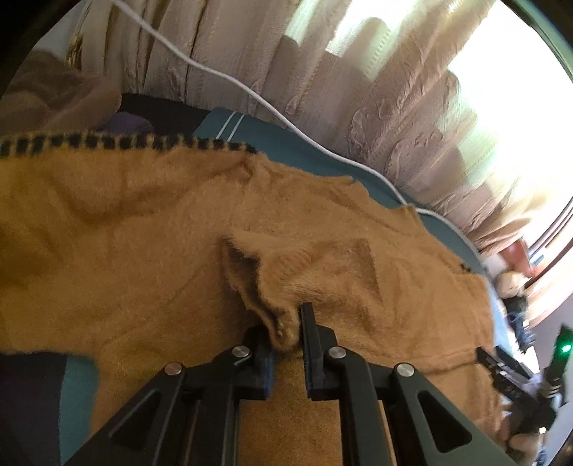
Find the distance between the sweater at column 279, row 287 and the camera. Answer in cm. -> Approximately 13cm
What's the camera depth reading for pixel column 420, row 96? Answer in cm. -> Approximately 23cm
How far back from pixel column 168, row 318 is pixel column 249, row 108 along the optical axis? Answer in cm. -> Approximately 20cm
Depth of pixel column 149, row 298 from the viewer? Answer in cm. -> Approximately 10cm
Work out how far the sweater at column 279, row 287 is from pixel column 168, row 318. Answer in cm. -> Approximately 7cm
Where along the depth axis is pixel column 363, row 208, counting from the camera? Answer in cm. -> Approximately 25cm
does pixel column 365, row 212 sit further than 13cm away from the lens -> Yep
